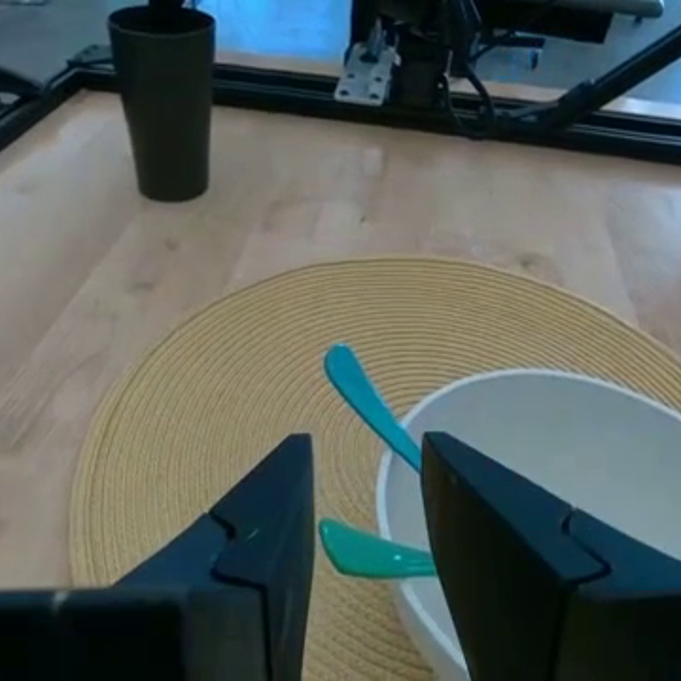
**Question:** Is the white bowl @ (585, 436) still farther away than 6 cm along the line the tool tip is pointing?
A: Yes B: No
**Answer:** A

**Question:** Is the cup @ (163, 36) still farther away than 47 cm along the line the tool tip is pointing?
A: No B: Yes
**Answer:** A

**Question:** Is the teal utensil @ (345, 369) still farther away than 20 cm along the line the tool tip is pointing?
A: No B: Yes
**Answer:** A

**Question:** What lateral correction lines the TCP up with the cup @ (163, 36)?
A: right by 11 cm B: left by 11 cm
**Answer:** B

